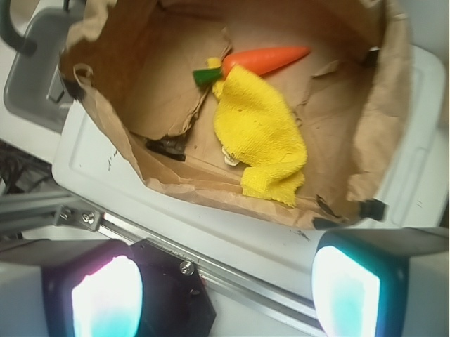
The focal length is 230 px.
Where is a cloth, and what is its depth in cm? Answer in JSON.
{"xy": [261, 133], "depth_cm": 21.6}
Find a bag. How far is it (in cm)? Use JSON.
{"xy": [105, 113], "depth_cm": 14.6}
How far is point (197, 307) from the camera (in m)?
0.250
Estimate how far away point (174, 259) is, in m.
0.260
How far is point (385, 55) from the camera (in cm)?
12.9
